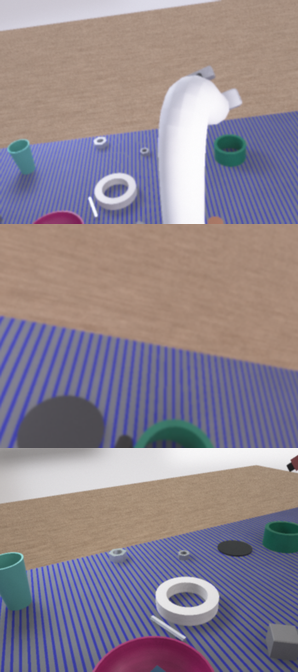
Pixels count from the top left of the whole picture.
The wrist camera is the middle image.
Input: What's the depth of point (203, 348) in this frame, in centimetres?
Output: about 159 cm
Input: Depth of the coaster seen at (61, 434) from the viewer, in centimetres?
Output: about 29 cm
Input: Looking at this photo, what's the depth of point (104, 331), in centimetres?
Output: about 151 cm
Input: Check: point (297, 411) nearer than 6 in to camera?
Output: no
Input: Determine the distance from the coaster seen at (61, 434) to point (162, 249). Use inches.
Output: about 82 in
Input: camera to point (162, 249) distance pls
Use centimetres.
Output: about 218 cm
